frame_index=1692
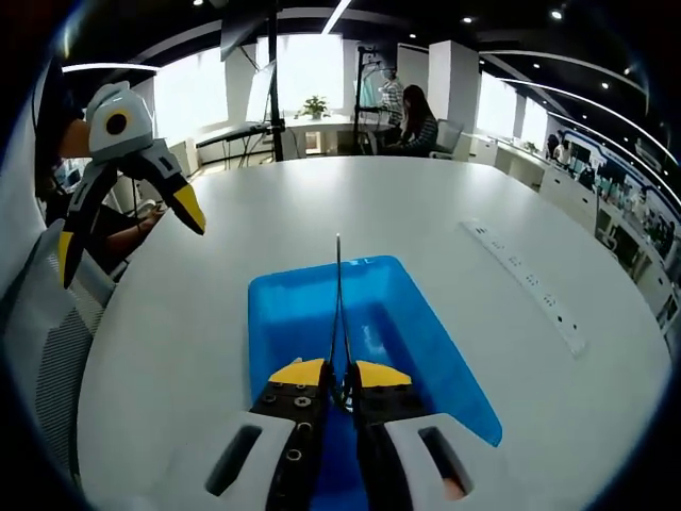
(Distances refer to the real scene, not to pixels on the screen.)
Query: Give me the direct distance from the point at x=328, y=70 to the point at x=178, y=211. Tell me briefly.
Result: Approximately 420.8 cm.
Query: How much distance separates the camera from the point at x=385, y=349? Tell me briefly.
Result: Maybe 17.2 cm.
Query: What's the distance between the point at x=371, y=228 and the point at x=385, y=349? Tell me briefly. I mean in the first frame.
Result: About 19.1 cm, straight-line.
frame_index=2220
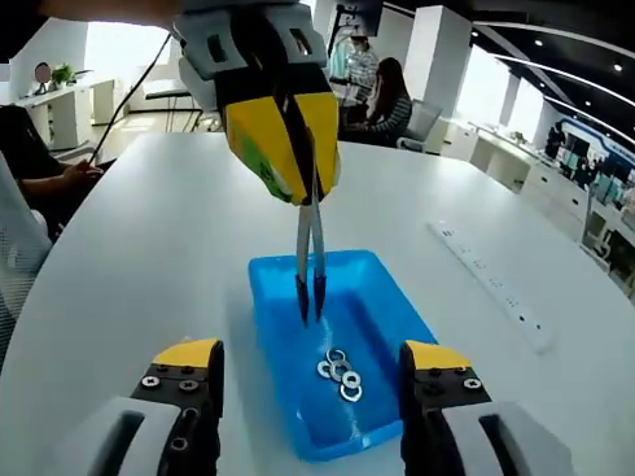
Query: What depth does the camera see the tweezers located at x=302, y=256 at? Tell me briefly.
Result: 12.8 cm.
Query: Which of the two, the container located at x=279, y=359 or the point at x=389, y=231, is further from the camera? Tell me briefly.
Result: The point at x=389, y=231 is deeper.
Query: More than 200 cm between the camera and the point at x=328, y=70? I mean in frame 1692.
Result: Yes
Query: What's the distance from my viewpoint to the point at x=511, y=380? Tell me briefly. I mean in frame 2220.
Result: 20.6 cm.
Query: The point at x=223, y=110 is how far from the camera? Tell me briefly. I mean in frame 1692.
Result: Around 302.6 cm.
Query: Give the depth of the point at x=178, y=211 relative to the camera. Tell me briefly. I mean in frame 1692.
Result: That's 15.6 cm.
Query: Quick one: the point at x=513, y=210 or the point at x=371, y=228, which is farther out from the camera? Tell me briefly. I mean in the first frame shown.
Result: The point at x=513, y=210, it's more distant.
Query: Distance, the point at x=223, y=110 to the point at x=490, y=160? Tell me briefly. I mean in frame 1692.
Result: 440.7 cm or so.
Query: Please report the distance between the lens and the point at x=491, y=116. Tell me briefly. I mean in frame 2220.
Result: It's 410.8 cm away.
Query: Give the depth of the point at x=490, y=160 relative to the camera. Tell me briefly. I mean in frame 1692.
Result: Around 225.9 cm.
